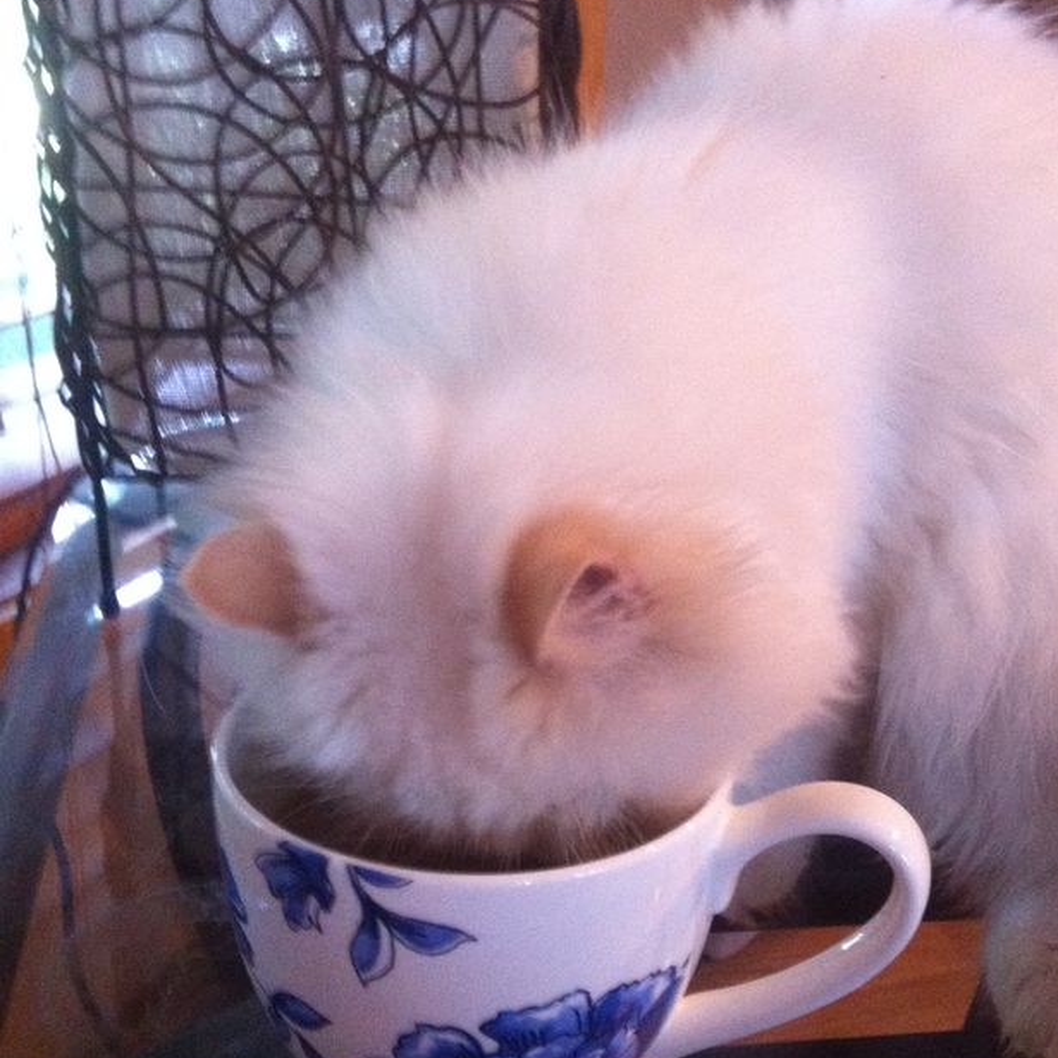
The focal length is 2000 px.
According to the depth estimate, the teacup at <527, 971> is three hundred ninety-five millimetres from the camera.
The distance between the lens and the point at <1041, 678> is five hundred seventy-four millimetres.
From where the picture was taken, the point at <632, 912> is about four hundred two millimetres away.
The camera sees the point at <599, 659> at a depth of four hundred eighteen millimetres.
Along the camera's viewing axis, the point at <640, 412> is four hundred fifty-four millimetres out.
